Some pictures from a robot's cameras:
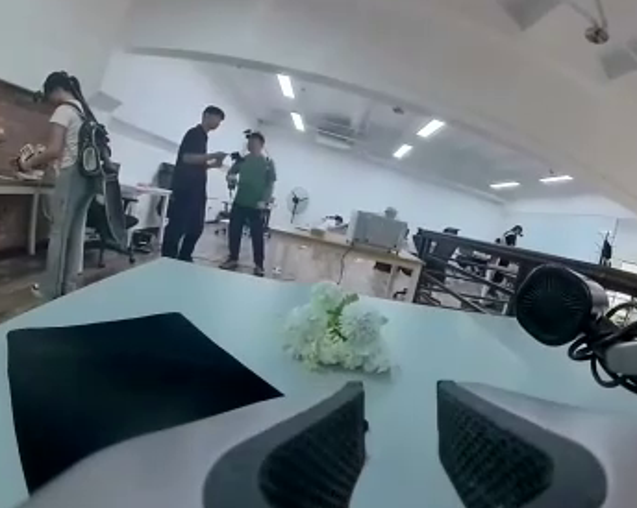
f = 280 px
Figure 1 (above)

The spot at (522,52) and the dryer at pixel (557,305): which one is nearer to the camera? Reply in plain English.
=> It's the dryer at pixel (557,305).
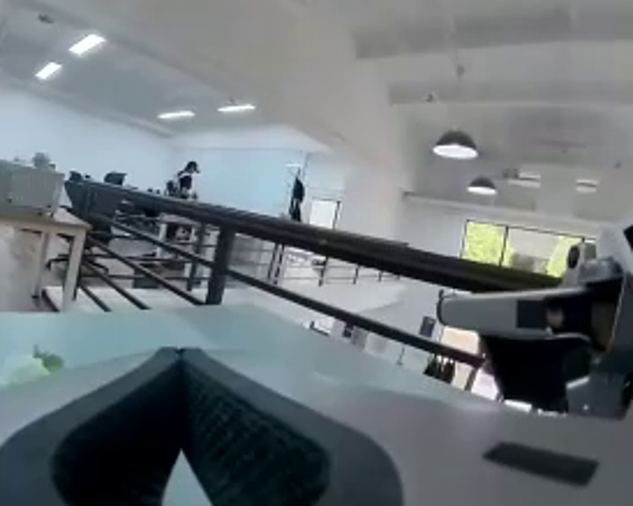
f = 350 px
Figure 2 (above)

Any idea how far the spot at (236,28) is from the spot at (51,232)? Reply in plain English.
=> Straight line: 8.2ft.
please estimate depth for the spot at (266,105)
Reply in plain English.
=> Its depth is about 11.7ft.
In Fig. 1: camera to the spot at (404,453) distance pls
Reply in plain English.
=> Approximately 0.7ft.
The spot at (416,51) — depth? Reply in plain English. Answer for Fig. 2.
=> The depth is 14.1ft.
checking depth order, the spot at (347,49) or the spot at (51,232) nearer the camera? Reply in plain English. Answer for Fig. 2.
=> That would be the spot at (51,232).
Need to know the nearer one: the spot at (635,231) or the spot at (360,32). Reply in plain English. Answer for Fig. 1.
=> Should be the spot at (360,32).
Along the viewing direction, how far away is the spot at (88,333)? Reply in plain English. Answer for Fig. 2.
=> Roughly 1.7ft from the viewpoint.
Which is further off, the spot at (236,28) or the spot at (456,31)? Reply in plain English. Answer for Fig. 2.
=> The spot at (456,31), by depth.
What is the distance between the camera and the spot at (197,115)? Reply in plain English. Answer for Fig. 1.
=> The depth is 15.0ft.
